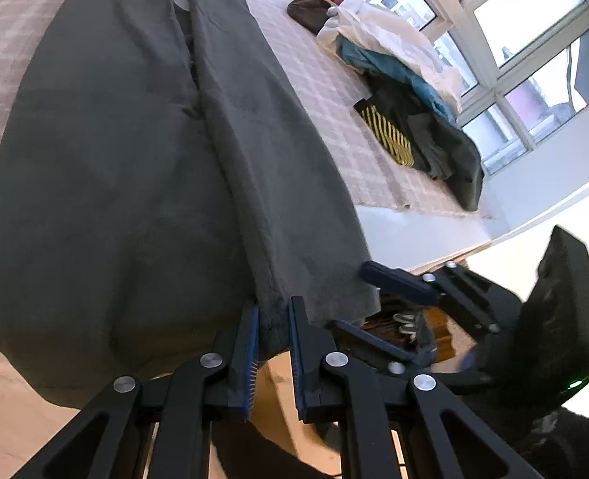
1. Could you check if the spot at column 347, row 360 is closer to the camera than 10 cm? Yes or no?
yes
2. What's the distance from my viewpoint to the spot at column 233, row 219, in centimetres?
15 cm
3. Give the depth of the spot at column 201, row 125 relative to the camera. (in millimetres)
170 mm
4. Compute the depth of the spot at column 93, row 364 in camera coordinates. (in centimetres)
10 cm
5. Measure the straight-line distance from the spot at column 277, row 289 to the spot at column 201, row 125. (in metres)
0.12 m
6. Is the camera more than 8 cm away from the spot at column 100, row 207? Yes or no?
yes
